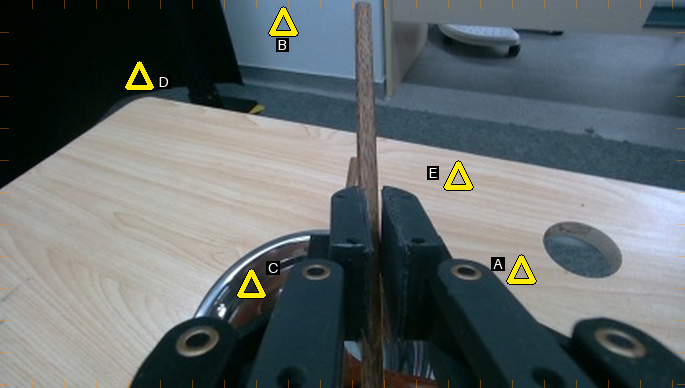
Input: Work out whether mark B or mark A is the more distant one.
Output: mark B
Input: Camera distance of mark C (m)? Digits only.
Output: 0.218
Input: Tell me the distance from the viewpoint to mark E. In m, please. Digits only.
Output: 0.321
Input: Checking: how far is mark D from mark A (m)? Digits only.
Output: 1.532
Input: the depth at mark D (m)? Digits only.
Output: 1.363
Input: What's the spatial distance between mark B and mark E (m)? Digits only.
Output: 1.423
